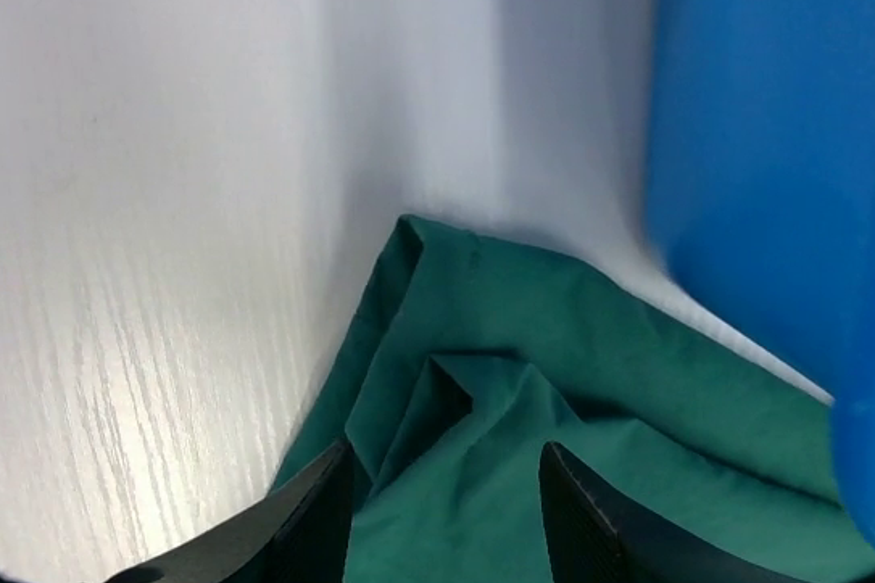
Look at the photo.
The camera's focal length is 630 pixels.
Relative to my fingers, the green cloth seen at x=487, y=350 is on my right.
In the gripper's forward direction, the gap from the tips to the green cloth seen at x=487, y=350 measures 44 mm.
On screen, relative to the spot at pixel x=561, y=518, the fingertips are higher.
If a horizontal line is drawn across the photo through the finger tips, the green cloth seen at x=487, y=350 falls above it.
